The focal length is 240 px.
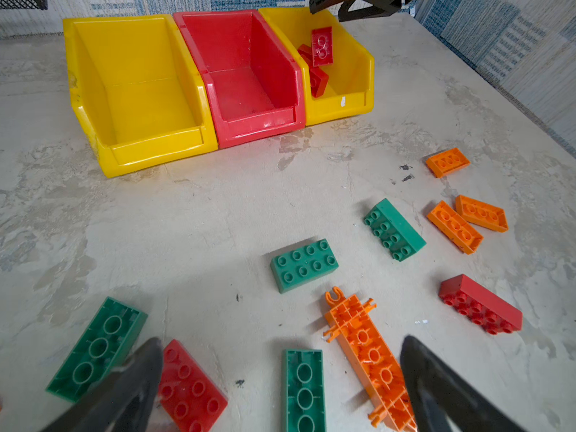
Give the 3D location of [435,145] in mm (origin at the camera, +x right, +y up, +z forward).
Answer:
(242, 108, 402)

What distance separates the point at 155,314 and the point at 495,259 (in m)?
0.400

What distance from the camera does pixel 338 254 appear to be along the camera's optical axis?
28.1cm

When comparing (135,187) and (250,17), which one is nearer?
(135,187)

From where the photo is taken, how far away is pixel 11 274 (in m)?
0.212

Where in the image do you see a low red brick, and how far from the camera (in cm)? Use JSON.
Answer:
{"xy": [192, 385], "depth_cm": 18.6}

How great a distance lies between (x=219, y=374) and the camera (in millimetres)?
210

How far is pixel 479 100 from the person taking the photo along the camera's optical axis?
0.492 m

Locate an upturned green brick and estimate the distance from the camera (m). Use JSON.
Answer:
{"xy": [304, 389], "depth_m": 0.197}

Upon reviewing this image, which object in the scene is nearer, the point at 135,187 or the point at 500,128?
the point at 135,187

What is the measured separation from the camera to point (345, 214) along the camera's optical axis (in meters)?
0.308

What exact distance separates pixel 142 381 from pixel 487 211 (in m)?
0.417

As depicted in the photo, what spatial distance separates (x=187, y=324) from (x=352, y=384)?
0.158 metres

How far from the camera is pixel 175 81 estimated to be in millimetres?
355

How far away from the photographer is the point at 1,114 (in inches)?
11.09

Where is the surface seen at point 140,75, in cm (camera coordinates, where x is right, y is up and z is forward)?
(-21.1, 18.8, 33.4)

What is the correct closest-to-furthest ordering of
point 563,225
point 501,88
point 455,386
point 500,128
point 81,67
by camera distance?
point 455,386
point 81,67
point 563,225
point 500,128
point 501,88

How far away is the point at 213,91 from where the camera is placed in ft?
0.852

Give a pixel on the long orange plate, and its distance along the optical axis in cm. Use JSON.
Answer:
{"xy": [367, 355], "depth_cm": 21.7}

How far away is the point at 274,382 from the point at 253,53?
414 mm
